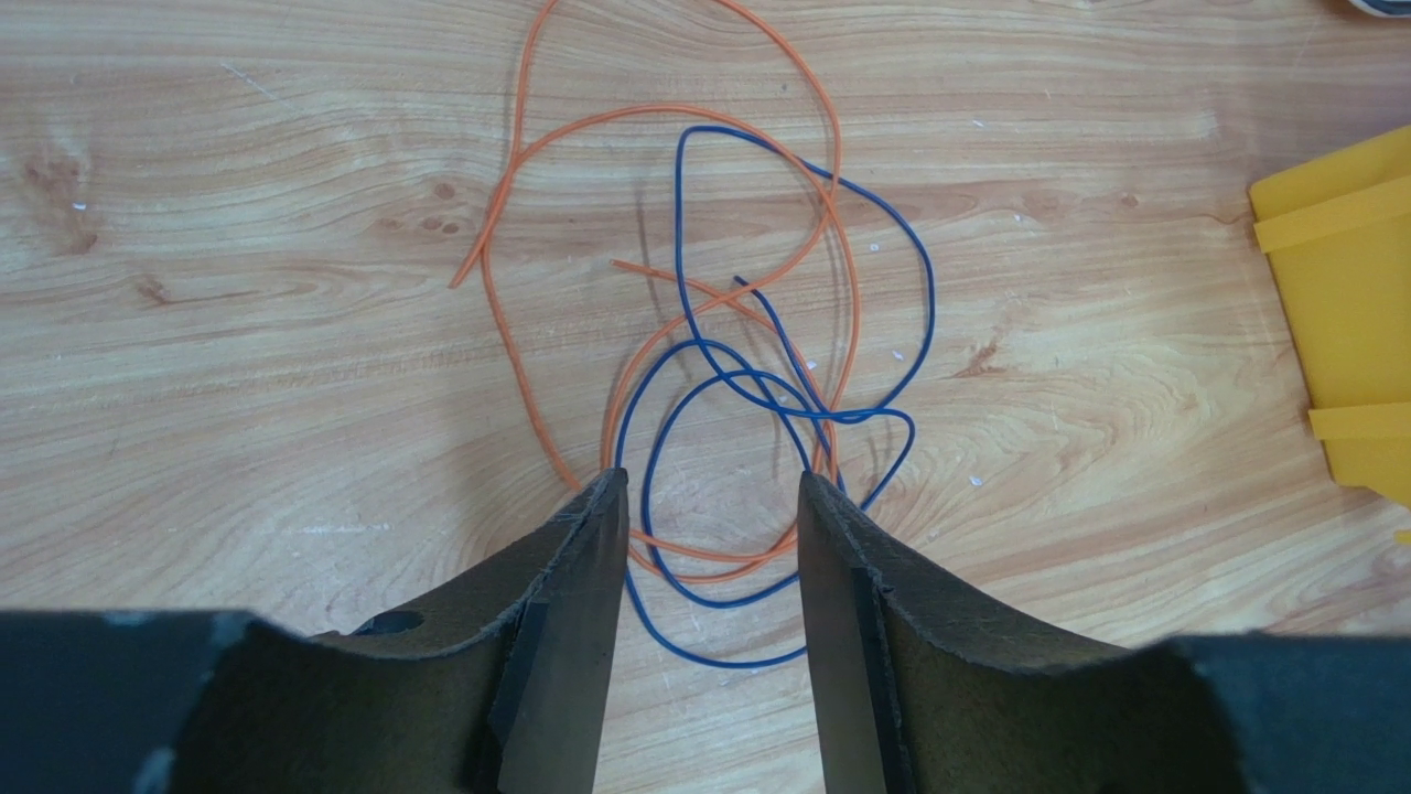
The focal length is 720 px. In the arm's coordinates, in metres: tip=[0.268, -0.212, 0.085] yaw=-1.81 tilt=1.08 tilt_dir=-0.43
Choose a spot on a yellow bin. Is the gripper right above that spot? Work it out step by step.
Yellow bin: at (1329, 205)
Going straight down, the gripper lands at: (631, 504)
Error right in the image ≈ 0.283 m
Error up in the image ≈ 0.129 m
Image right, in the arm's axes = (cos(yaw), sin(yaw)) = (cos(-1.81), sin(-1.81)) = (-0.237, -0.972)
Image up, in the arm's axes = (-sin(yaw), cos(yaw)) = (0.972, -0.237)
Move = error right * image right + error up * image up = 0.283 * (-0.237, -0.972) + 0.129 * (0.972, -0.237) = (0.058, -0.306) m
Goal = tip + move = (0.268, -0.212) + (0.058, -0.306) = (0.326, -0.518) m
Distance to move = sqrt(0.058^2 + (-0.306)^2) = 0.311 m
Lined up (within 0.02 m)? 0.311 >= 0.02, so no
